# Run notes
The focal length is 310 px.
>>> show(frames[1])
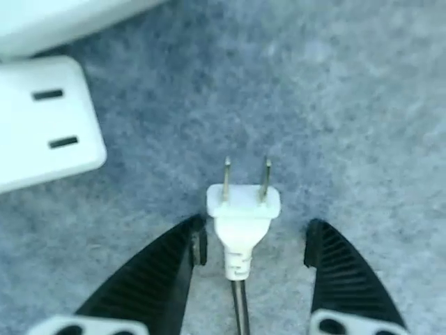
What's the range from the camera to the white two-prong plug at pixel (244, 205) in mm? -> The depth of the white two-prong plug at pixel (244, 205) is 101 mm.
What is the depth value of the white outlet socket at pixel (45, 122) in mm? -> The white outlet socket at pixel (45, 122) appears at a camera distance of 76 mm.
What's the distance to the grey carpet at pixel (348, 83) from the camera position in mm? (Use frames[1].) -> The grey carpet at pixel (348, 83) lies at roughly 94 mm from the camera.
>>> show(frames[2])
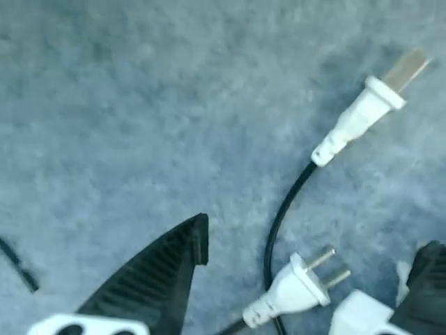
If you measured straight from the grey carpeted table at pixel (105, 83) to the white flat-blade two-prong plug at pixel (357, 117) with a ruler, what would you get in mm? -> Straight-line distance, the grey carpeted table at pixel (105, 83) to the white flat-blade two-prong plug at pixel (357, 117): 114 mm.
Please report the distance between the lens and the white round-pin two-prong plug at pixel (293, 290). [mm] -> In this image, the depth of the white round-pin two-prong plug at pixel (293, 290) is roughly 141 mm.
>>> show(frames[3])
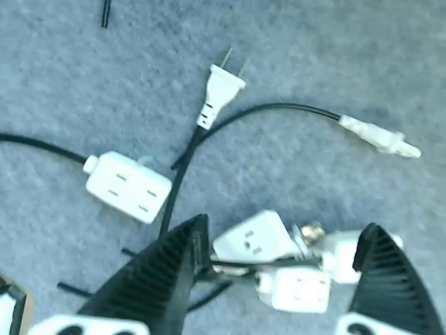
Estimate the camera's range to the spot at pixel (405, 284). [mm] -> The distance from the camera to the spot at pixel (405, 284) is 87 mm.
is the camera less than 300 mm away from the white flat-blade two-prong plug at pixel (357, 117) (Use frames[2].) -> Yes.
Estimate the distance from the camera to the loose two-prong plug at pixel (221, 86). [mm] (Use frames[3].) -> The depth at the loose two-prong plug at pixel (221, 86) is 203 mm.
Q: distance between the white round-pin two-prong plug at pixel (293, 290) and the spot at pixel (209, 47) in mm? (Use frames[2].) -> The spot at pixel (209, 47) lies at a distance from the white round-pin two-prong plug at pixel (293, 290) of about 114 mm.
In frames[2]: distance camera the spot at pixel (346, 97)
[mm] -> The distance from the camera to the spot at pixel (346, 97) is 132 mm.
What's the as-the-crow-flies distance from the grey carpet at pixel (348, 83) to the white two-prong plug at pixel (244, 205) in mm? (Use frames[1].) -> Between the grey carpet at pixel (348, 83) and the white two-prong plug at pixel (244, 205), the distance is 49 mm.
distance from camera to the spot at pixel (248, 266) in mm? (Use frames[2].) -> The distance between the lens and the spot at pixel (248, 266) is 159 mm.
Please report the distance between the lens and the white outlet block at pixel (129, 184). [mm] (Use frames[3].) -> The white outlet block at pixel (129, 184) has a depth from the camera of 202 mm.
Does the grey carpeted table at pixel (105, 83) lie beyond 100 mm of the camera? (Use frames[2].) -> Yes.
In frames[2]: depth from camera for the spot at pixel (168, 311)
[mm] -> Looking through the camera, the spot at pixel (168, 311) is about 85 mm away.
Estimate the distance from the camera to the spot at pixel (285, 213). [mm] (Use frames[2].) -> The distance between the lens and the spot at pixel (285, 213) is 148 mm.
